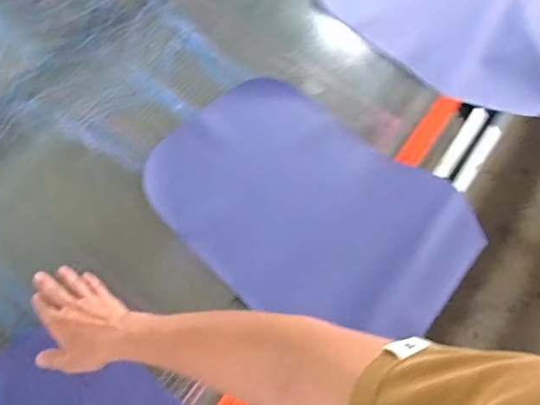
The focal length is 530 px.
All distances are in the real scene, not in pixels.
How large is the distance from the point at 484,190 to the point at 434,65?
943 millimetres

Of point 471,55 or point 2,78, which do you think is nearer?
point 2,78

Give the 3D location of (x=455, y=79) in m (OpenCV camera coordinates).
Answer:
(0.348, -0.230, 1.008)

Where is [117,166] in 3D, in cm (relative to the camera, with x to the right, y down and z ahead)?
(-23.6, -5.6, 81.9)

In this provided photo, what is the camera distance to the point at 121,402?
665mm

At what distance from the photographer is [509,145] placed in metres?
1.796

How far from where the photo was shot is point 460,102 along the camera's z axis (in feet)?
3.146

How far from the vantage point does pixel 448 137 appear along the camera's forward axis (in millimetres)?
892

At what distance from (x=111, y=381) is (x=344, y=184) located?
1.394 feet

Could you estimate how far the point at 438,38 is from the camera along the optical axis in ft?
3.348

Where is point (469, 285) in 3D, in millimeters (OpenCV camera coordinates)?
(589, 246, 1592)

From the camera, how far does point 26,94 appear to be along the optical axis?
868 millimetres

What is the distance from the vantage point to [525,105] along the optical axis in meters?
0.889

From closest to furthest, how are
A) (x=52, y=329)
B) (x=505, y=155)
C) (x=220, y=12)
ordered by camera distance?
(x=52, y=329) < (x=220, y=12) < (x=505, y=155)

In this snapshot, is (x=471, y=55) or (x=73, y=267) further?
(x=471, y=55)

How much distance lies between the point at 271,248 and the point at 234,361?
0.333m

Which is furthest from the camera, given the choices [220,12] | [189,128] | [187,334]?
[220,12]

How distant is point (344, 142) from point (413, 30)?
353 millimetres

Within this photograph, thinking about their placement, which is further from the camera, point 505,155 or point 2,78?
point 505,155

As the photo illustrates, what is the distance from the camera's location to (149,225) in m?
0.779

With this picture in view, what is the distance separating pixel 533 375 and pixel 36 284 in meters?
0.622

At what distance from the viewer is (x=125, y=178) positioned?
0.812 metres

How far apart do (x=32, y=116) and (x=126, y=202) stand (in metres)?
0.226
